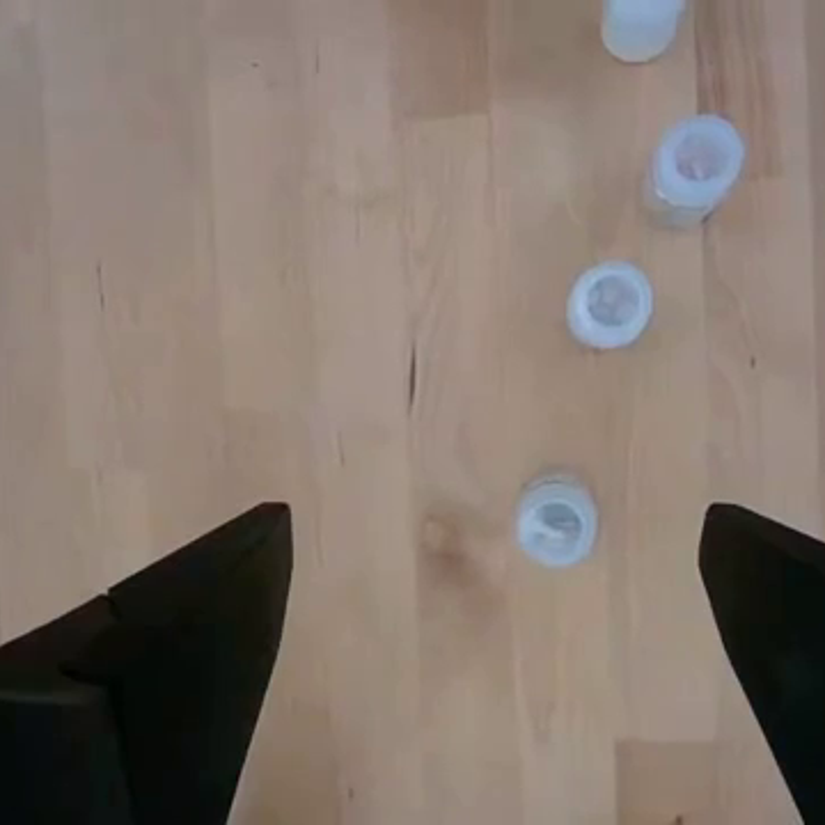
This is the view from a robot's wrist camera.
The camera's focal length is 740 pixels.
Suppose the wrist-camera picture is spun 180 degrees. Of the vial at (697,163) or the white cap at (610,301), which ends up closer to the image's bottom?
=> the vial
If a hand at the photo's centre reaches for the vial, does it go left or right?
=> right
